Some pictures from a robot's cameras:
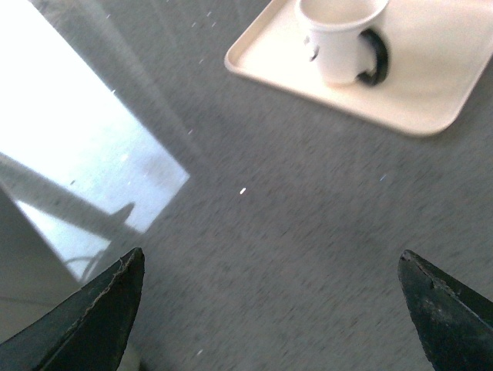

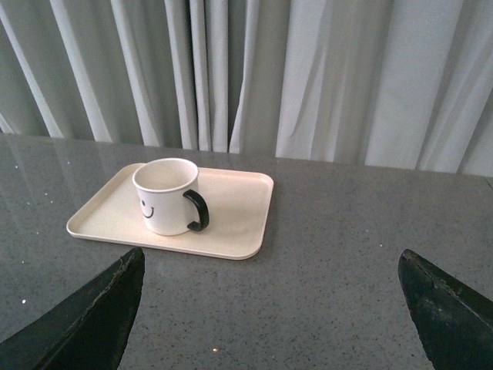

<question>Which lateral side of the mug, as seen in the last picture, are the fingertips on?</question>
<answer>right</answer>
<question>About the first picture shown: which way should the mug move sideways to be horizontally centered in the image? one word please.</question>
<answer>left</answer>
